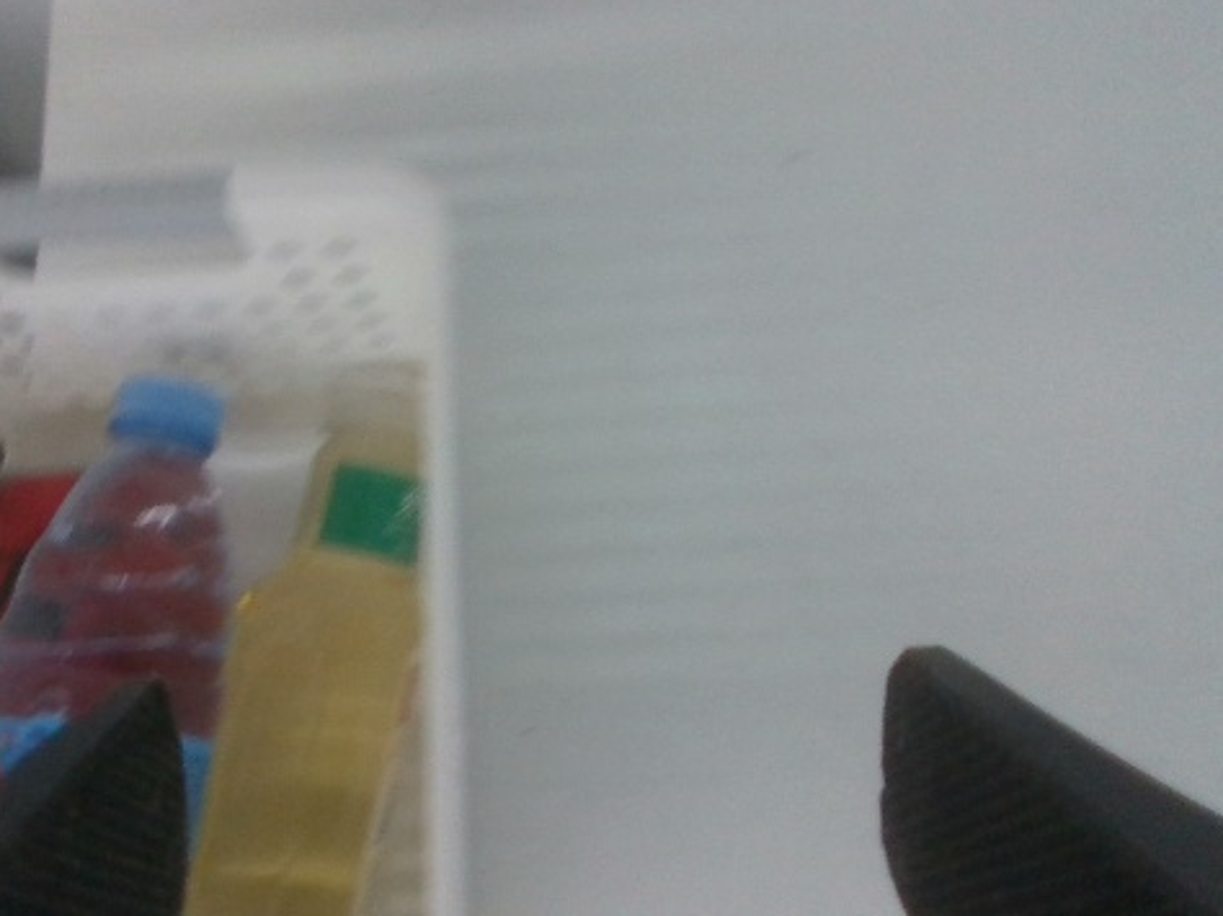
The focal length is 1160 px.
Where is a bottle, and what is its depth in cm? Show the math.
Location: (119, 610)
Opposite edges: (19, 580), (228, 611)
Size in pixels = sqrt((228 - 19)^2 + (611 - 580)^2) = 211 px
True size: about 5.9 cm
Distance = focal length * true size / size in pixels = 1160 * 5.9 / 211 = 32.4 cm
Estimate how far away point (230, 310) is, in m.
0.350
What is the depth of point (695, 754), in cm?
40.0
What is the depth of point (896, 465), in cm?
41.8
